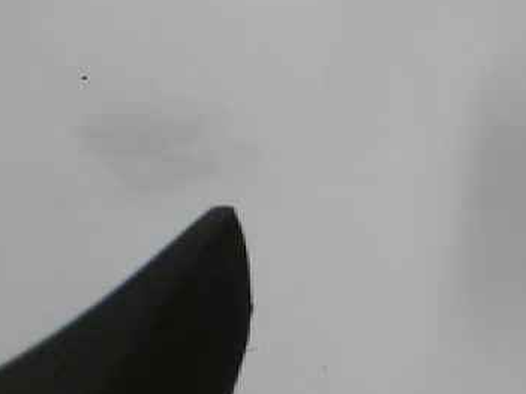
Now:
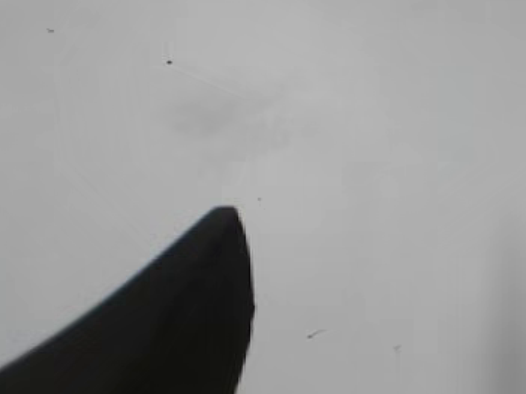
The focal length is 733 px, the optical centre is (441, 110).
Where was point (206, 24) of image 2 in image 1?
[130, 41]
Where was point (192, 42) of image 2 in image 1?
[117, 60]
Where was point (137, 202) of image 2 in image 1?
[75, 219]
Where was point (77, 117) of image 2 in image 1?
[5, 130]
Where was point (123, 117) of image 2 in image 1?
[52, 134]
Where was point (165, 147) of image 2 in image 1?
[98, 168]
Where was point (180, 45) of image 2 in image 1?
[105, 62]
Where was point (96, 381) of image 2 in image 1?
on the gripper
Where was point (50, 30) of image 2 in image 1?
out of view
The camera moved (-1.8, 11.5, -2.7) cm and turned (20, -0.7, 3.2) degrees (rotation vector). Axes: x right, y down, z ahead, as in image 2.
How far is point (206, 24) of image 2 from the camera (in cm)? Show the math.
Match in image 1: (130, 41)
Lens distortion: small
Without the rotation = (130, 41) rotated by (-20, 0.7, -3.2) degrees = (134, 319)
Parallax in y = 319 - 24 = 295 px
Pixels from centre = 319 - 110 = 209 px
Depth = (focal length * move down - pixels from centre * move ahead) / parallax = (733 * 11.5 - 209 * (-2.7)) / 295 = (8429.5 - (-564.3)) / 295 = 8993.8 / 295 = 30.5 cm
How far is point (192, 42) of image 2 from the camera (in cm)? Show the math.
Match in image 1: (117, 60)
Lens distortion: small
Without the rotation = (117, 60) rotated by (-20, 0.7, -3.2) degrees = (119, 340)
Parallax in y = 340 - 42 = 298 px
Pixels from centre = 340 - 110 = 230 px
Depth = (focal length * move down - pixels from centre * move ahead) / parallax = (733 * 11.5 - 230 * (-2.7)) / 298 = (8429.5 - (-621)) / 298 = 9050.5 / 298 = 30.4 cm
